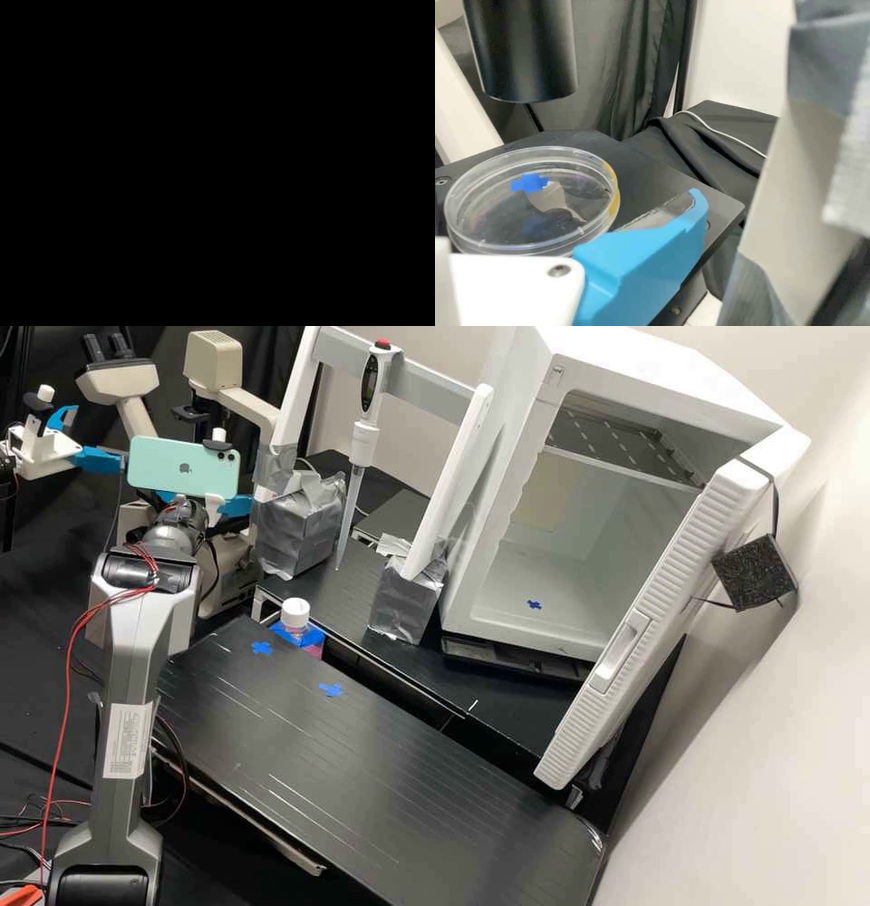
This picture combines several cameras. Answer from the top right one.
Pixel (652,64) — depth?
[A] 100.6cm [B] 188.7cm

[A] 100.6cm

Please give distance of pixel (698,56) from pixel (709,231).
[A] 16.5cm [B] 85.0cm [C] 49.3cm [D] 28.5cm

[B] 85.0cm

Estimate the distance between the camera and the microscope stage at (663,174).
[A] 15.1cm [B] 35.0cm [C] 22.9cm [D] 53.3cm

[C] 22.9cm

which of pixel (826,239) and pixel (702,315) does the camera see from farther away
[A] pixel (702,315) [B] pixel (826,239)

[A] pixel (702,315)

